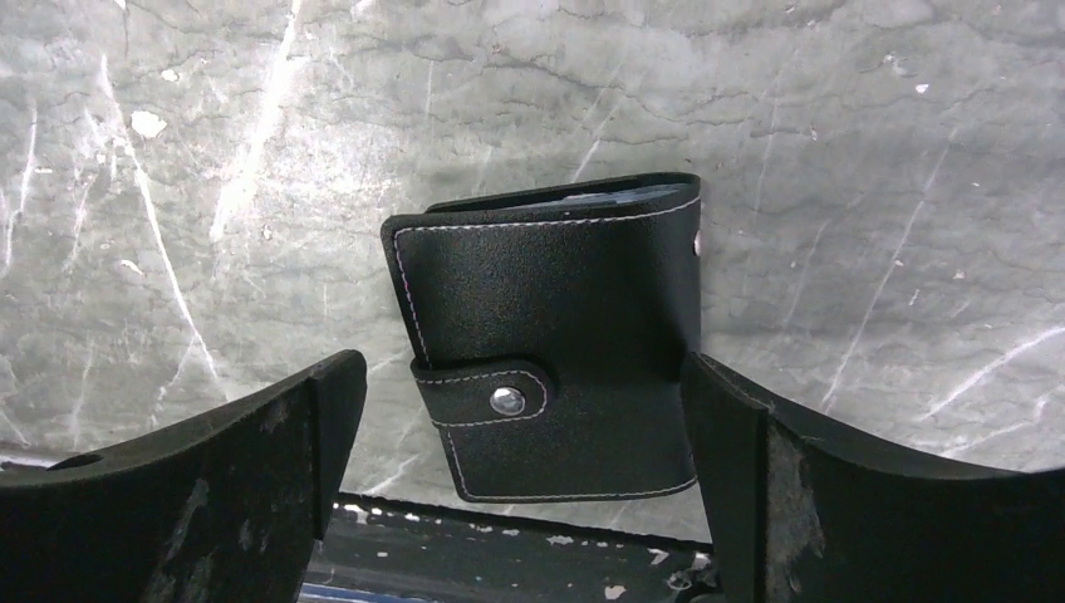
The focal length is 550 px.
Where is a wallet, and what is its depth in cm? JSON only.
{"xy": [545, 277], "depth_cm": 13.4}
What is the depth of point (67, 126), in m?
0.14
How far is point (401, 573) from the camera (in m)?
0.24
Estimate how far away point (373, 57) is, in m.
0.13
